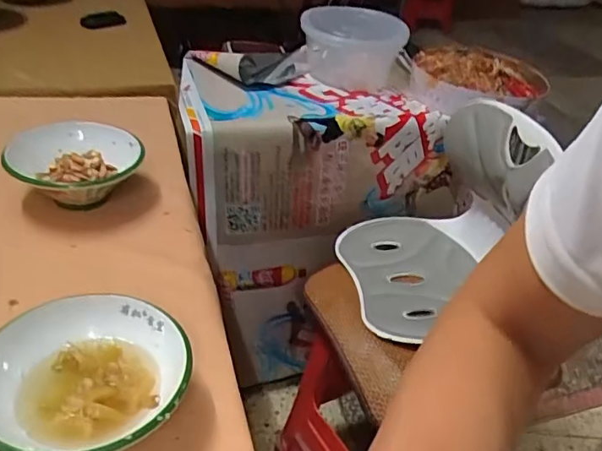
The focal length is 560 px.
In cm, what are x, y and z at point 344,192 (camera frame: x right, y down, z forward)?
(8.9, -6.8, 114.1)

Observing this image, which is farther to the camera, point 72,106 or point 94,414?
point 72,106

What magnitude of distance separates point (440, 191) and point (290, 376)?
0.60 metres

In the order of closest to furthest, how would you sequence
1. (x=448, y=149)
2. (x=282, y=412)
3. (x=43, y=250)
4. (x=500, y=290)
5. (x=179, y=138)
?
1. (x=500, y=290)
2. (x=43, y=250)
3. (x=179, y=138)
4. (x=448, y=149)
5. (x=282, y=412)

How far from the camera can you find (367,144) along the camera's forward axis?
3.613 feet

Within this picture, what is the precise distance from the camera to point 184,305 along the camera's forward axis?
70.7 centimetres

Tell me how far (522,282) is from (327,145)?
783 mm

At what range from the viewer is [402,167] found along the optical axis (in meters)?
1.15

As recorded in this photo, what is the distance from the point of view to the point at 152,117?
1134mm

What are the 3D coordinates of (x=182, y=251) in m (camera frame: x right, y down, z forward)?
(-0.165, 0.036, 0.790)

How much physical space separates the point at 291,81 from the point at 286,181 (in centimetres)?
24.9

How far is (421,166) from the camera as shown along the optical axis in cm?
116.3

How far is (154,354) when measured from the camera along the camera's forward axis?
575 mm

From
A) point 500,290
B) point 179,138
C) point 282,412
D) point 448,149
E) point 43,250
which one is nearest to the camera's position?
point 500,290

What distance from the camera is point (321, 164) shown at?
1.09m

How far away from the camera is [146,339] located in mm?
583

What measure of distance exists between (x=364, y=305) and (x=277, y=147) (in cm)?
33.2

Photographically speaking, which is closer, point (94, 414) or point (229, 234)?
point (94, 414)

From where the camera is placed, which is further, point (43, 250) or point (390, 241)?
point (390, 241)

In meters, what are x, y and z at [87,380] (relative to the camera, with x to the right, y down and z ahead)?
(-0.203, 0.148, 0.543)

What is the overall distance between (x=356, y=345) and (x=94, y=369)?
17.80 inches

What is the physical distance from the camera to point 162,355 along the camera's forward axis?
572mm

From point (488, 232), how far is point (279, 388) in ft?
2.18
